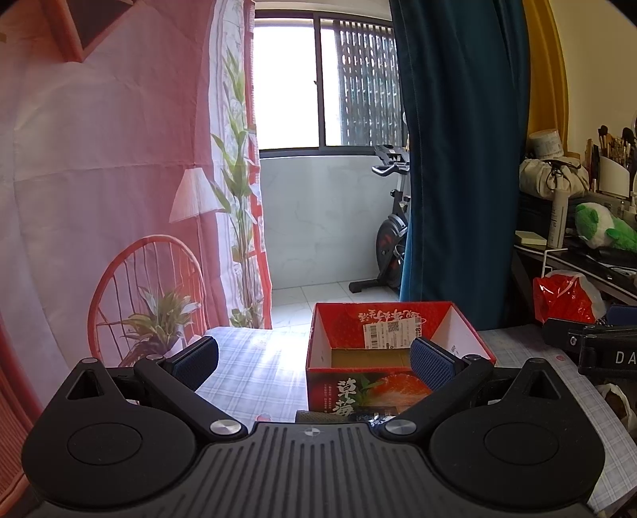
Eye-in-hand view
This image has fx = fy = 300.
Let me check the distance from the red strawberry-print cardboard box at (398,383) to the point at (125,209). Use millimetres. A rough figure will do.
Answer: 543
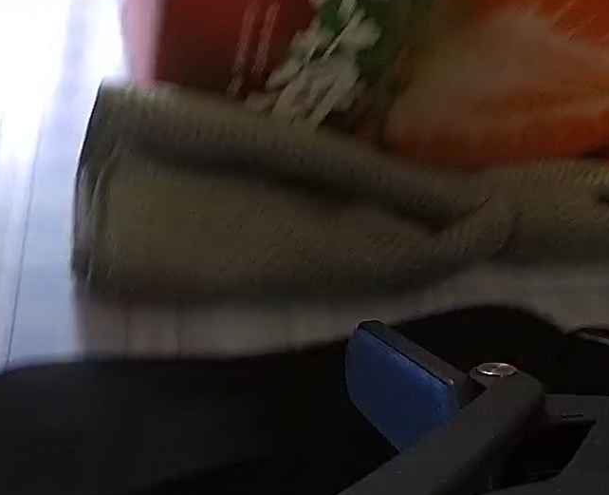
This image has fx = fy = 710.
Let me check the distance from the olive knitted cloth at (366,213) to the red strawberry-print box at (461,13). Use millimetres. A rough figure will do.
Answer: 78
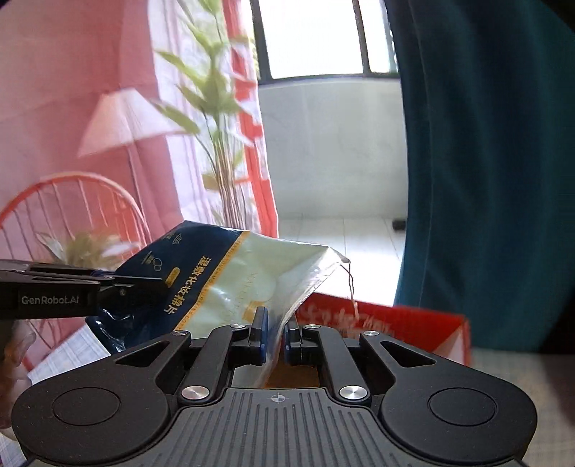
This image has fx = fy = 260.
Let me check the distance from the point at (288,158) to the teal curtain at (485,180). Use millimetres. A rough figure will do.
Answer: 1747
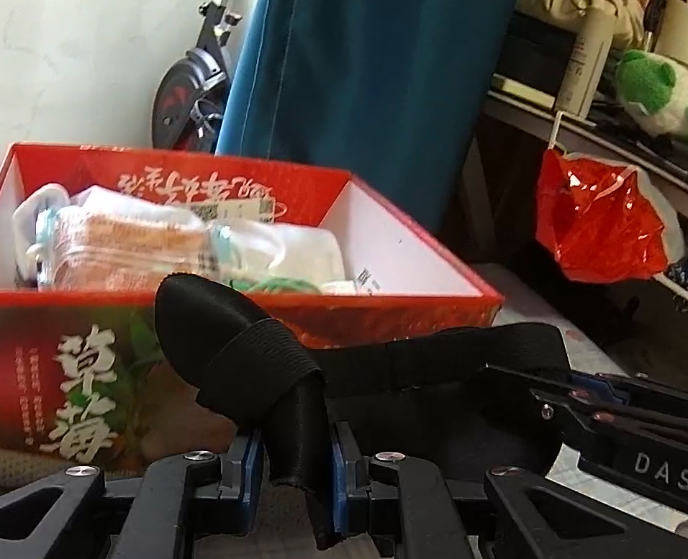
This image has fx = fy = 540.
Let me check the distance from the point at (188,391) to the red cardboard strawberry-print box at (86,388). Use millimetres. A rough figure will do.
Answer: 52
